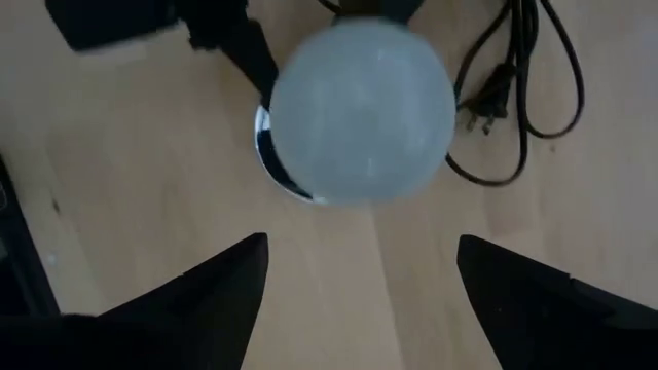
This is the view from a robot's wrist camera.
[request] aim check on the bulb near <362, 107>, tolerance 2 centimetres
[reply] No
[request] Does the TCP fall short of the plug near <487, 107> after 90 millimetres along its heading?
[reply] Yes
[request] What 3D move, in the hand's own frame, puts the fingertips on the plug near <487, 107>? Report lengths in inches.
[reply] 4.0 inches to the right; 1.0 inches up; 6.0 inches forward
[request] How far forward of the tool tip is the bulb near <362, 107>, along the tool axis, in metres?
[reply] 0.021 metres
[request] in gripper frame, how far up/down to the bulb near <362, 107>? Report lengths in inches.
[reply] 1.6 inches up
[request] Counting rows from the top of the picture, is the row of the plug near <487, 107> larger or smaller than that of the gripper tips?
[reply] Smaller
